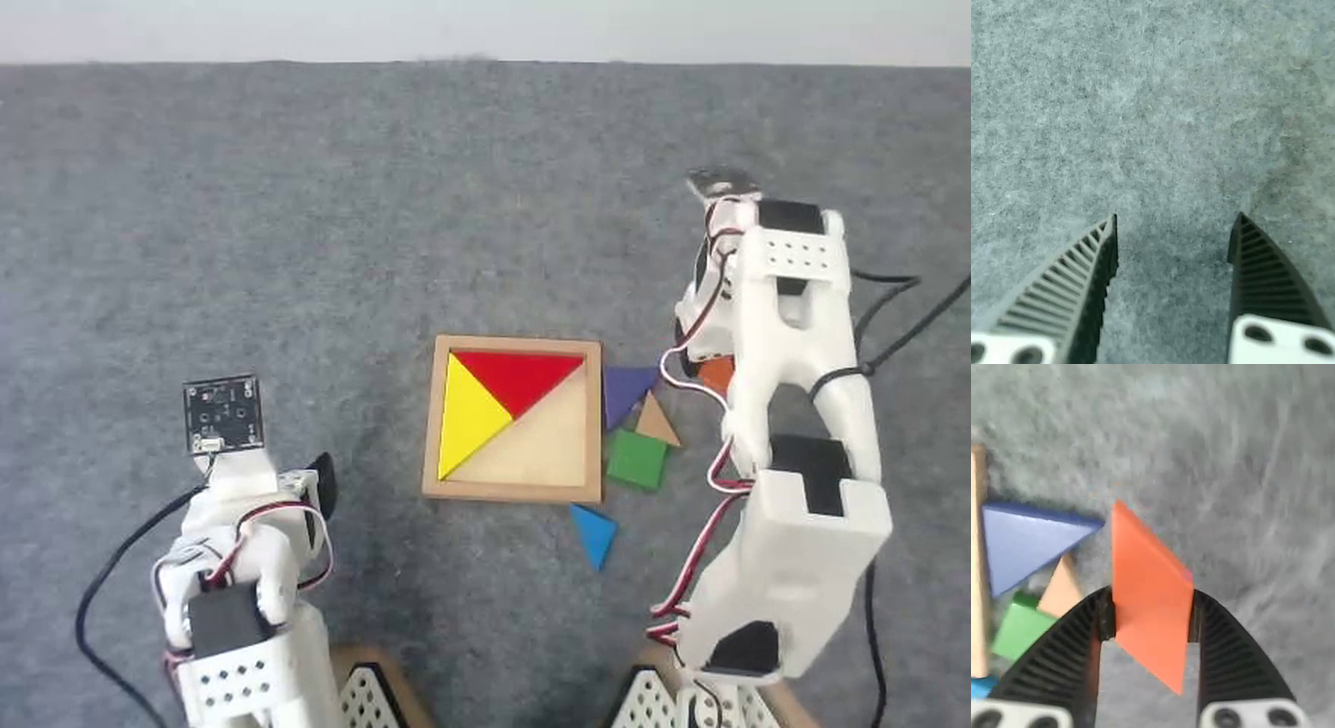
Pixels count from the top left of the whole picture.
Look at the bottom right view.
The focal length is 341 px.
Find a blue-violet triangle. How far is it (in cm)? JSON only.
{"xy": [1021, 542], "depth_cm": 14.4}
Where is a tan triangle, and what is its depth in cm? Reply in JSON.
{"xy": [1060, 589], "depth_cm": 15.5}
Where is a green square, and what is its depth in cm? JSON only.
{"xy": [1021, 629], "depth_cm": 16.5}
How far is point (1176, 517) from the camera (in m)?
0.144
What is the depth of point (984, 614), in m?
0.165
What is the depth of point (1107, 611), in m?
0.117
